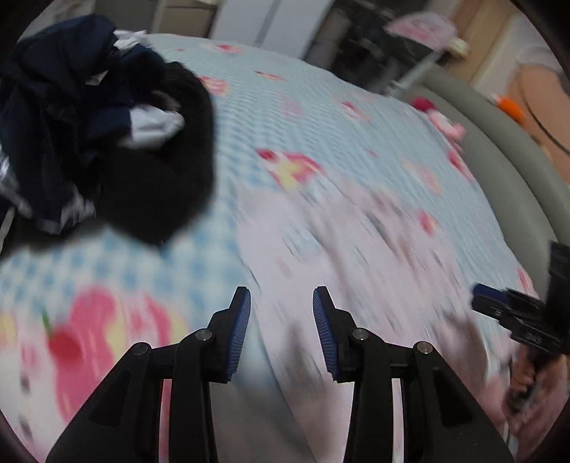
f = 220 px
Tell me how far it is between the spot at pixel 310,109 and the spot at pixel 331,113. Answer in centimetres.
The actual distance between the spot at pixel 310,109 and the spot at pixel 331,113 is close to 8.4 cm.
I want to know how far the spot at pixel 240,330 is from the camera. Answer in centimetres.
The spot at pixel 240,330 is at a depth of 9.2 cm.
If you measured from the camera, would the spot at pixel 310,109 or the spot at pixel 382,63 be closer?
The spot at pixel 310,109 and the spot at pixel 382,63 differ in depth, and the closer of them is the spot at pixel 310,109.
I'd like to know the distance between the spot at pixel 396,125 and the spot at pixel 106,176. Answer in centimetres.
The straight-line distance between the spot at pixel 396,125 and the spot at pixel 106,176 is 94.8 cm.
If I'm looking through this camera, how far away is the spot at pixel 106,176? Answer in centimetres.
The camera sees the spot at pixel 106,176 at a depth of 14.1 cm.
